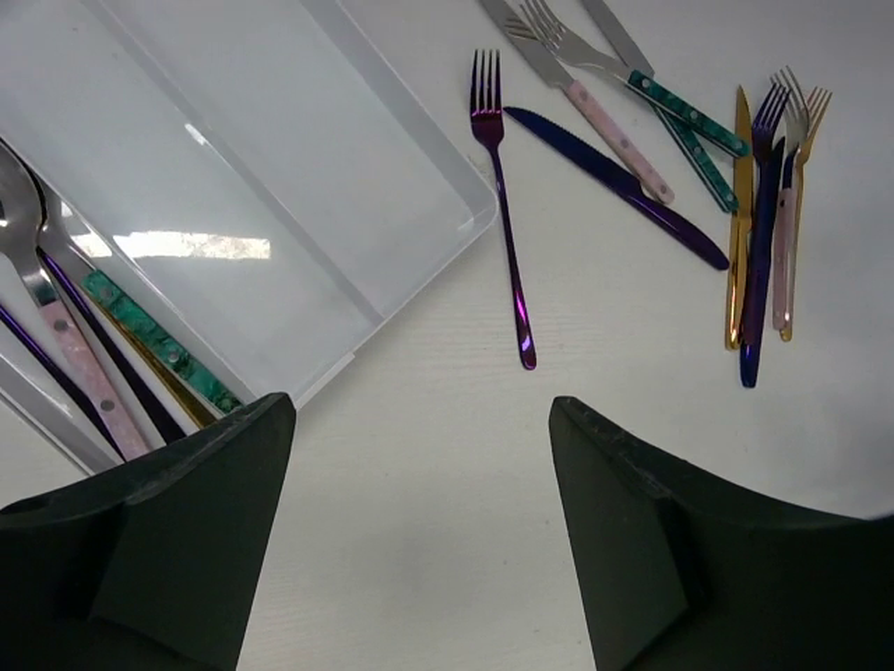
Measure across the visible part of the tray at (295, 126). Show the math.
True size ~ 18.9 cm
Edges: (105, 240), (361, 30)
Size in the image = sqrt((361 - 105)**2 + (240 - 30)**2) = 331 px
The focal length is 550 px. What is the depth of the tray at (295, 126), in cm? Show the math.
Depth = focal length * true size / size in the image = 550 * 18.9 / 331 = 31.4 cm
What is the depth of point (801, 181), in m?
0.456
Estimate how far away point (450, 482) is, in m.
0.354
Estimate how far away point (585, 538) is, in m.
0.117
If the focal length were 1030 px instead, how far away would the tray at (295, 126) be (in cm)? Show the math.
Depth = focal length * true size / size in the image = 1030 * 18.9 / 331 = 58.8 cm
